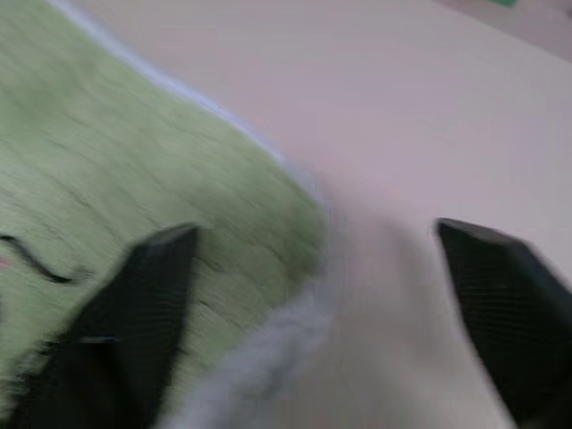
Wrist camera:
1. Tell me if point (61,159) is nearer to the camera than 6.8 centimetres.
Nope.
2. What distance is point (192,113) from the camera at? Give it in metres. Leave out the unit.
0.149
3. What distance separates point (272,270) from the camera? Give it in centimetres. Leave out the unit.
10.8
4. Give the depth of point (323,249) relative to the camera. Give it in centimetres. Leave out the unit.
11.6
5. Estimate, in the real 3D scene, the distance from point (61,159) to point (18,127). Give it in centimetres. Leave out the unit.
2.5
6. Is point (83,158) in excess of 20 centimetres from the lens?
Nope.
